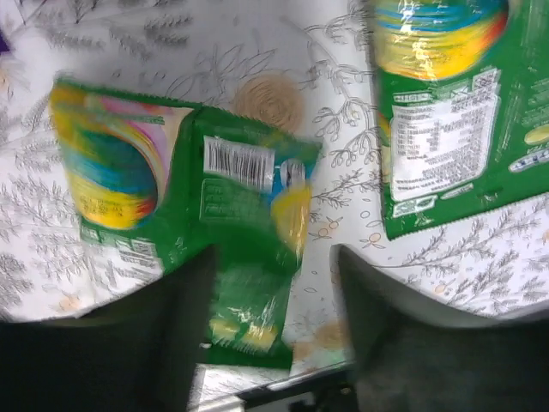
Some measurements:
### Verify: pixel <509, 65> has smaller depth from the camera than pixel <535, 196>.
yep

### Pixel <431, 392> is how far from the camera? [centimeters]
6.0 cm

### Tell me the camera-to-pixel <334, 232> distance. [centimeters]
23.8 cm

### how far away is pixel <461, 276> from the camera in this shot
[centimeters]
28.0 cm

